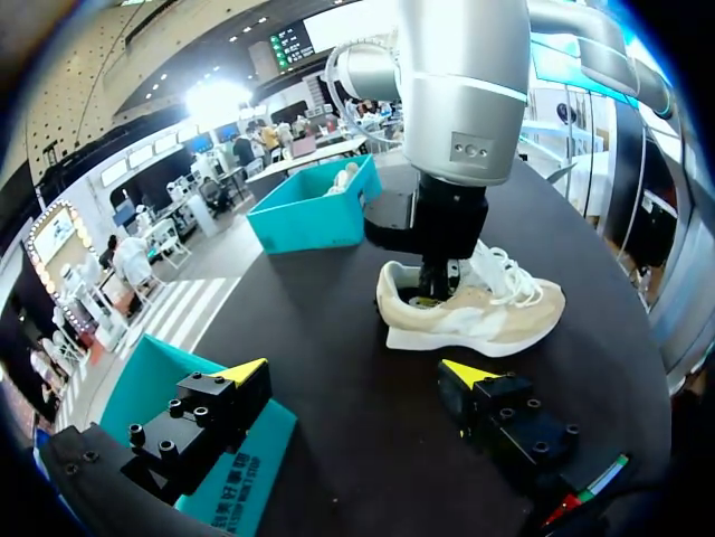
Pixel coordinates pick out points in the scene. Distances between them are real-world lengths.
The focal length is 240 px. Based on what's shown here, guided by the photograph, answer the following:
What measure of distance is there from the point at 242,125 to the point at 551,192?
291.12 inches

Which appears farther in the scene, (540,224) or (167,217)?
(167,217)

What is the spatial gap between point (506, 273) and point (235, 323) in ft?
1.71

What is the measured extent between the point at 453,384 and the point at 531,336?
0.25m

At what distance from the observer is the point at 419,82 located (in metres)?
0.11

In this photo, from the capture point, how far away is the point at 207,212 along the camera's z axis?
3.70m

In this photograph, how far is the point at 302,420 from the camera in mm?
282

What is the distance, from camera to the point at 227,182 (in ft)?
14.73

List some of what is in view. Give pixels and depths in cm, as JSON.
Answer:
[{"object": "sneaker", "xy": [480, 314], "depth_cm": 25.3}]

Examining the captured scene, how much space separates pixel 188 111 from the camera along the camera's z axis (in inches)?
155.46

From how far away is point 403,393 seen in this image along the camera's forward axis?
28.0 cm

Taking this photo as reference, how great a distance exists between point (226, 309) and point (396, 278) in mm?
442

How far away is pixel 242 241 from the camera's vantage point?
2.95 meters

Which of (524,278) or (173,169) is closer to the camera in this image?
(524,278)

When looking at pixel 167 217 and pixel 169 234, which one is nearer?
pixel 169 234

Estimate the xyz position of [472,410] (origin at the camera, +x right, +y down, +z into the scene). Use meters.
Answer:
(0.044, 0.051, 0.071)

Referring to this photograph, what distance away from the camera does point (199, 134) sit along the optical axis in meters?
4.53

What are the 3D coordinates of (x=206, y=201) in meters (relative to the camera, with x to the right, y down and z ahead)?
(-3.269, -1.587, 4.281)
